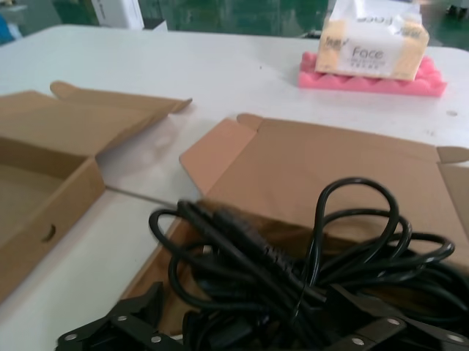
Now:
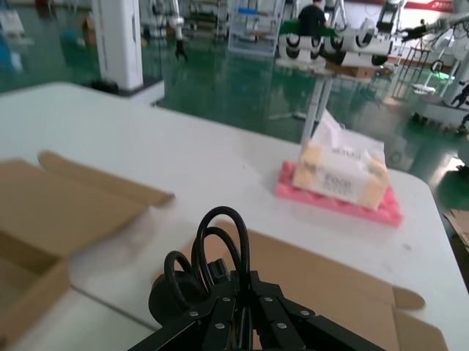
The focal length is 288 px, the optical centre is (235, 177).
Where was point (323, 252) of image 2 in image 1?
[357, 128]
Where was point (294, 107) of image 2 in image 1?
[310, 28]
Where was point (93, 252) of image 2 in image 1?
[120, 158]
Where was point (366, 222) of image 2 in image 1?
[402, 97]
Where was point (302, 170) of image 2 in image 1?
[325, 49]
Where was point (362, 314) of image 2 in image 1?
[406, 172]
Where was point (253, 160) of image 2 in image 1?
[270, 60]
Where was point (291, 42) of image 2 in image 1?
out of view
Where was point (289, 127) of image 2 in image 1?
hidden
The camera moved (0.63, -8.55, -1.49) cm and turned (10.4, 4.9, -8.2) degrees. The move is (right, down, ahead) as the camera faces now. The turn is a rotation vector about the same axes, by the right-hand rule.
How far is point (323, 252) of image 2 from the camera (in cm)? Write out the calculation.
Match in image 1: (357, 128)
Lens distortion: small
With the camera's turn undone = (357, 128) rotated by (-10.4, -4.9, 8.2) degrees = (330, 197)
Disparity in y = 197 - 252 = -55 px
Pixels from centre = 197 - 177 = 20 px
Depth = (focal length · move down - pixels from centre · move ahead) / disparity = (288 · (-8.55) - 20 · (-1.49)) / (-55) = (-2462.4 - (-29.8)) / (-55) = -2432.6 / (-55) = 44.2 cm
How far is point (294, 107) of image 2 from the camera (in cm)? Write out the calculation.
Match in image 1: (310, 28)
Lens distortion: small
With the camera's turn undone = (310, 28) rotated by (-10.4, -4.9, 8.2) degrees = (295, 100)
Disparity in y = 100 - 107 = -7 px, too small to triangulate
Depth ≈ 292.0 cm
